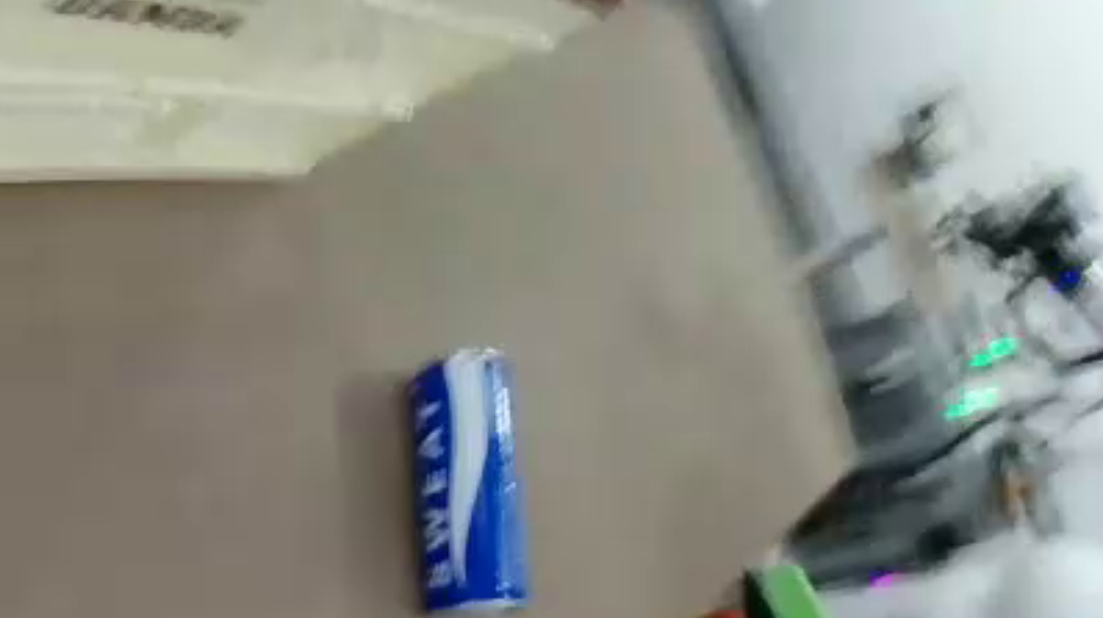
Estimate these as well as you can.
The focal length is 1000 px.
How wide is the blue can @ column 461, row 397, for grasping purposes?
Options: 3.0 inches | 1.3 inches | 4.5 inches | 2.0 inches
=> 2.0 inches
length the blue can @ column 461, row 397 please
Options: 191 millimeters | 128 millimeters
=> 128 millimeters
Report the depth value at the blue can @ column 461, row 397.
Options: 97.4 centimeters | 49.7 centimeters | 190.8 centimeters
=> 49.7 centimeters
